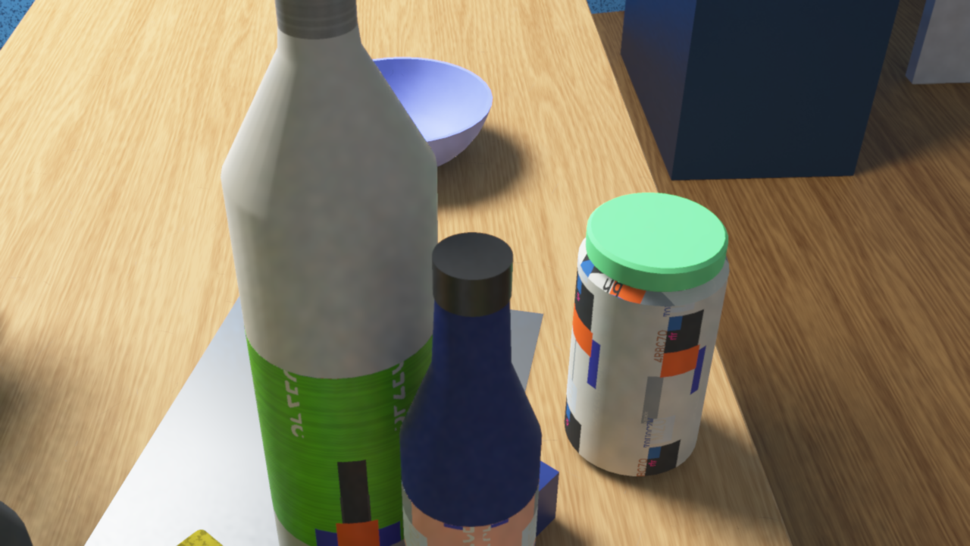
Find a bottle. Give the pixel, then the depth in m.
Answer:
[470, 411], 0.407 m

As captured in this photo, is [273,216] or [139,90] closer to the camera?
[273,216]

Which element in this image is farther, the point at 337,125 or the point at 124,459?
the point at 124,459

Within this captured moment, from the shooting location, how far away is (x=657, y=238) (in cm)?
53.8

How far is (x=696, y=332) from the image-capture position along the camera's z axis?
543 millimetres

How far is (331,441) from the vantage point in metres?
0.465

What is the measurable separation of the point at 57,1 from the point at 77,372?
63.5cm

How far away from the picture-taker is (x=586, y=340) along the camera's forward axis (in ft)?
1.853

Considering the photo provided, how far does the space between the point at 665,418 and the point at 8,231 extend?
523 millimetres

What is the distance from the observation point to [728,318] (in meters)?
2.232

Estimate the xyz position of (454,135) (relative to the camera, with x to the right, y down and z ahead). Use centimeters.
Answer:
(-2.4, -10.8, 82.0)

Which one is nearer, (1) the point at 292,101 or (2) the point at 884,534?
(1) the point at 292,101

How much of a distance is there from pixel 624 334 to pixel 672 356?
0.029m

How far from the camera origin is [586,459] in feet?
1.999

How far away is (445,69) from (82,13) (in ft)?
1.502

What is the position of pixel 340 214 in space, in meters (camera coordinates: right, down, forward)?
(-0.055, -0.022, 0.396)

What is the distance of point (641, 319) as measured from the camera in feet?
1.747

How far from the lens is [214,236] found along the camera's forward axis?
2.608ft
